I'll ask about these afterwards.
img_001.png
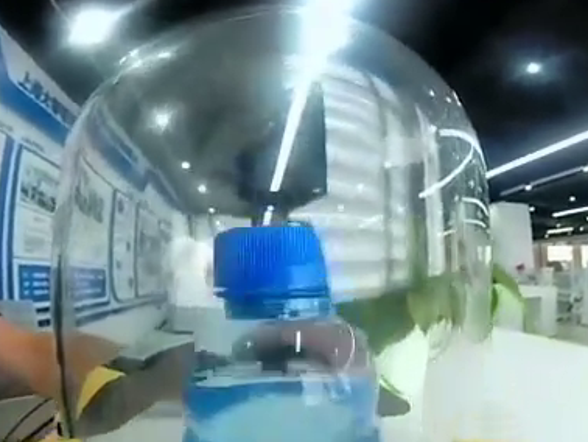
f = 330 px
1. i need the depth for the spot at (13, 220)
~1.46 meters
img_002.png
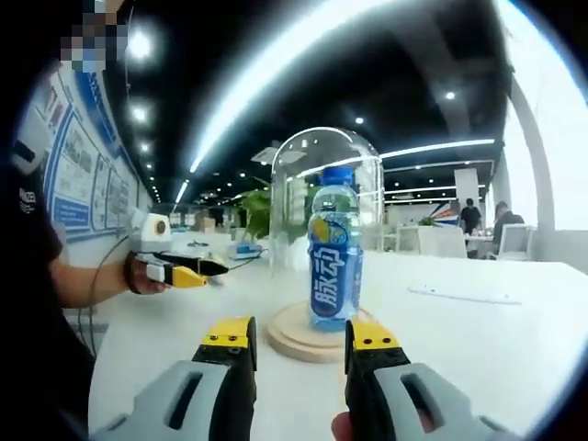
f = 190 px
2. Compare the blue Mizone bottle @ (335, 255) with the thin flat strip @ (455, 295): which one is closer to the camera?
The blue Mizone bottle
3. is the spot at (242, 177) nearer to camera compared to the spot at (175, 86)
No
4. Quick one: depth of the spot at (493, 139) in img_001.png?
~3.31 meters
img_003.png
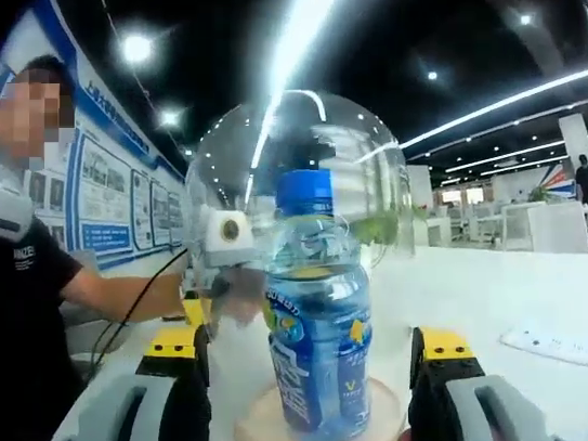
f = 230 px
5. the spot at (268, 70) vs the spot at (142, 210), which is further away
The spot at (142, 210)
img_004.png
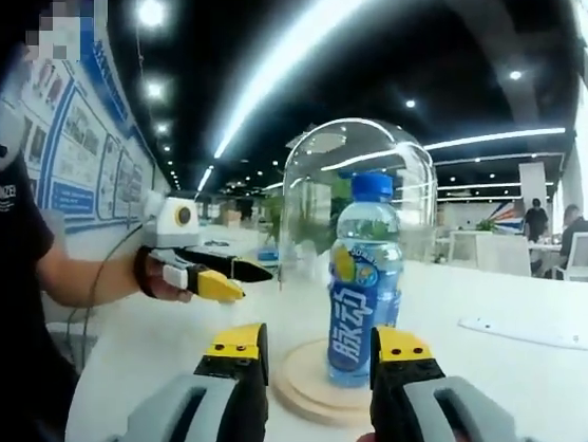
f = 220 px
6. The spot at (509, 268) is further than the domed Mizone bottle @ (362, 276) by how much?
~0.64 meters
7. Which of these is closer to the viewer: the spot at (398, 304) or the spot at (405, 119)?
The spot at (398, 304)
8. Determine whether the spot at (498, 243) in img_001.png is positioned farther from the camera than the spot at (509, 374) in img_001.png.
Yes
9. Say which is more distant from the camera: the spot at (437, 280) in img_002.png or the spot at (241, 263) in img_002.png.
The spot at (241, 263) in img_002.png
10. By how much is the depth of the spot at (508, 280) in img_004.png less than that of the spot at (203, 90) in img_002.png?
1.54 meters
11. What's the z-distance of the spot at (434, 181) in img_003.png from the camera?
~4.86 meters
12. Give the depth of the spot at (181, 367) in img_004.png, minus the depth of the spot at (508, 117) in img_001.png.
-2.66 meters
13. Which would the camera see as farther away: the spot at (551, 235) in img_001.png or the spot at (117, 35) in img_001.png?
The spot at (551, 235) in img_001.png
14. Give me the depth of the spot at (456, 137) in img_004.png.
~2.84 meters
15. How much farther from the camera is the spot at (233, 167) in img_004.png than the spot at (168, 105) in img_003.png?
2.70 meters
